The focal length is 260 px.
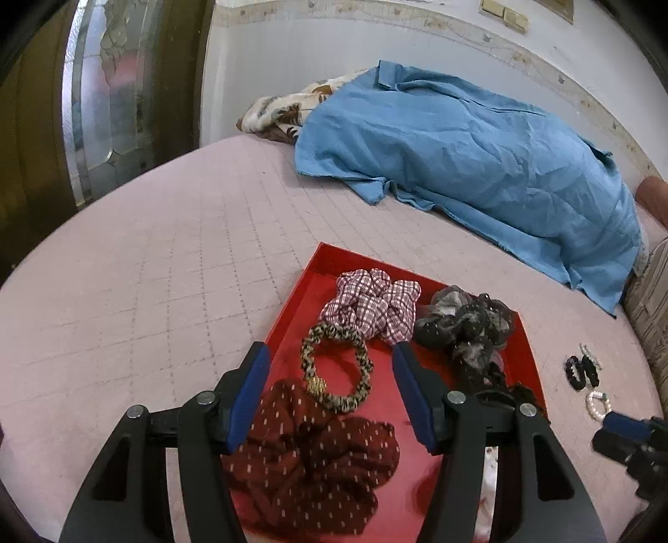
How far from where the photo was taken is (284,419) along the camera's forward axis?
0.373 ft

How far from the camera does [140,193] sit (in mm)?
338

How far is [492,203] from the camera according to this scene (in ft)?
1.445

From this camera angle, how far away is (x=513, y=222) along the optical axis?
44.3 centimetres

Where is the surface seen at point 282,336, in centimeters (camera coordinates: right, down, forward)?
(-3.7, 4.2, 18.8)

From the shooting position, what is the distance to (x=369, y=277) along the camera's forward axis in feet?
0.726

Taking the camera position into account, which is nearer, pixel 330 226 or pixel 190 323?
pixel 190 323

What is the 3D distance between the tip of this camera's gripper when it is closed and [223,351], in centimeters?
9.3

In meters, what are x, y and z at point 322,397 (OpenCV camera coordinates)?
(-0.006, 0.072, 0.147)

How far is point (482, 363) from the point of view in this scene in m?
0.167

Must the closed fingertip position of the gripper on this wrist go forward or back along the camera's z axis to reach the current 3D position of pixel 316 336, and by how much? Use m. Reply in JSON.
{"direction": "forward", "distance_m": 0.039}

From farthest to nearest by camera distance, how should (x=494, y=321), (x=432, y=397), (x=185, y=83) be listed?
(x=185, y=83) → (x=494, y=321) → (x=432, y=397)

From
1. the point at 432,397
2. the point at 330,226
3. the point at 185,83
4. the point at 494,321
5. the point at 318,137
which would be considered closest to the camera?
the point at 432,397

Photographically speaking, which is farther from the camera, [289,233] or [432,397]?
[289,233]

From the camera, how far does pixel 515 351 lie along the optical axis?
8.29 inches

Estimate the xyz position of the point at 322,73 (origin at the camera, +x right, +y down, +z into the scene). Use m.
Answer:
(-0.033, -0.697, 0.662)

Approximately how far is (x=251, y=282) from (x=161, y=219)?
0.606ft

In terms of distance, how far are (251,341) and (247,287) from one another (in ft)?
0.203

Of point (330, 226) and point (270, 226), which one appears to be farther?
point (330, 226)

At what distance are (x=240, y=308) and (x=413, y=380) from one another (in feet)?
0.538

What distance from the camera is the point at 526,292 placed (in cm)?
33.3

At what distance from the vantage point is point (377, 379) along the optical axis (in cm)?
18.1

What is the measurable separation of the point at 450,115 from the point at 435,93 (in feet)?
0.476

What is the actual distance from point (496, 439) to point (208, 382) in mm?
166

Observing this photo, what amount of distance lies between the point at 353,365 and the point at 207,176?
1.376 feet

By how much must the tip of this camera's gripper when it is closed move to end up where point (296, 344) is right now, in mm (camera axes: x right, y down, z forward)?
(-27, 14, 58)

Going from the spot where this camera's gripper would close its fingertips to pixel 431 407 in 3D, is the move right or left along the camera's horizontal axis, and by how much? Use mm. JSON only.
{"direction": "right", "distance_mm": 31}
